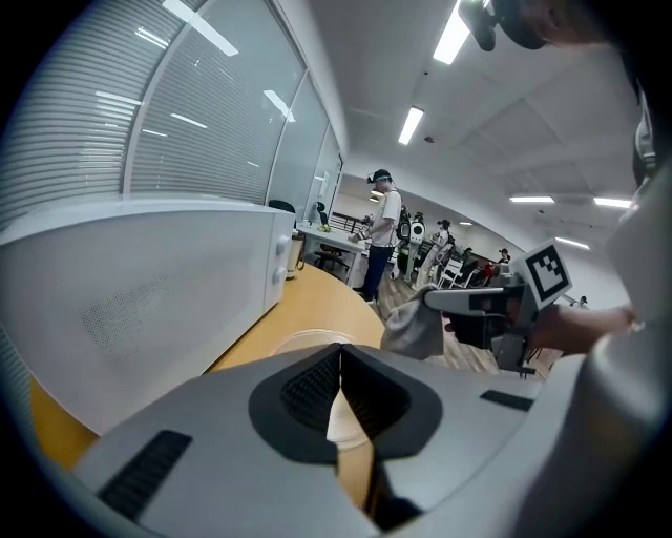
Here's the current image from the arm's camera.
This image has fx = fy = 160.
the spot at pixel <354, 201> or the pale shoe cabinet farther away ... Can't see any pale shoe cabinet.
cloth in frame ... Yes.
